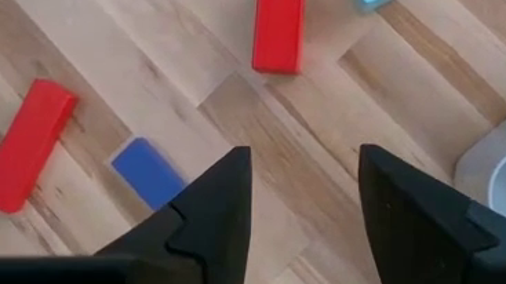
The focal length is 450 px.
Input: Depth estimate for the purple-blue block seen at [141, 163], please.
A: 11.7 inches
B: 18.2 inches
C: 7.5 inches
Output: A
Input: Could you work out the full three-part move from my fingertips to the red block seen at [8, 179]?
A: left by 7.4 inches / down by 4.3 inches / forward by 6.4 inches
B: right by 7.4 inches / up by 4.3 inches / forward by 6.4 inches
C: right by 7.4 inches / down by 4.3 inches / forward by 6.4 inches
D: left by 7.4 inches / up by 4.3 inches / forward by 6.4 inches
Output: A
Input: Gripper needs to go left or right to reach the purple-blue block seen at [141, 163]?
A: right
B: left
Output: B
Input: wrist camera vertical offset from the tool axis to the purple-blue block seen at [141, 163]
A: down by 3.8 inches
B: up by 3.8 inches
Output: A
